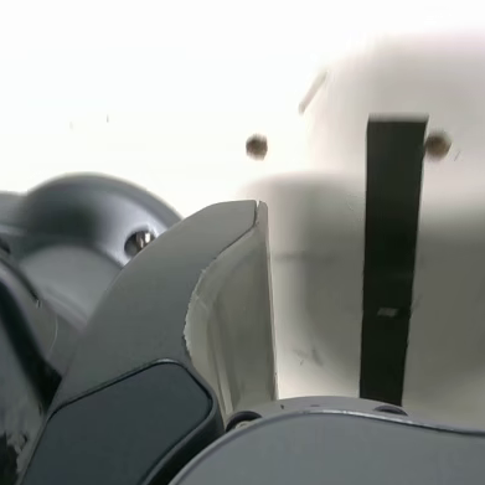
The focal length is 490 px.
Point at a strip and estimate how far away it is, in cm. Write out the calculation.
Pixel: (393, 251)
Opposite edges: (363, 257), (415, 261)
Size in the image = √((415 - 363)² + (261 - 257)²) = 52 px
Actual size ≈ 2.0 cm
Distance = focal length × actual size / size in the image = 490 × 2.0 / 52 = 18.8 cm
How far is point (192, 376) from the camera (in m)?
0.07
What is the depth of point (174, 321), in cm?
8.0
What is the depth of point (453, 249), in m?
0.18
